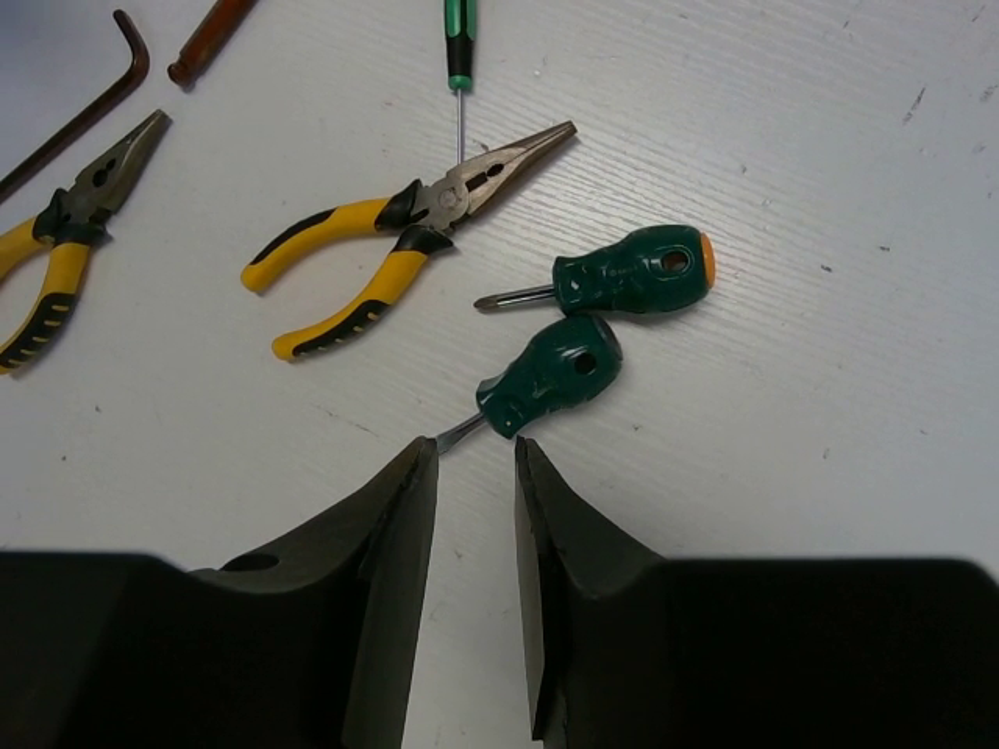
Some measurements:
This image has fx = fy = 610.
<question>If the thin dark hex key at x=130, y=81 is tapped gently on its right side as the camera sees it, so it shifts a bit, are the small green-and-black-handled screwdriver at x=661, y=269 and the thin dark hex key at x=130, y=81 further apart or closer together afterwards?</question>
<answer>further apart</answer>
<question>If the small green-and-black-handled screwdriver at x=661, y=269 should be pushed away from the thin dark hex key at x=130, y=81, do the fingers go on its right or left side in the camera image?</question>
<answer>left</answer>
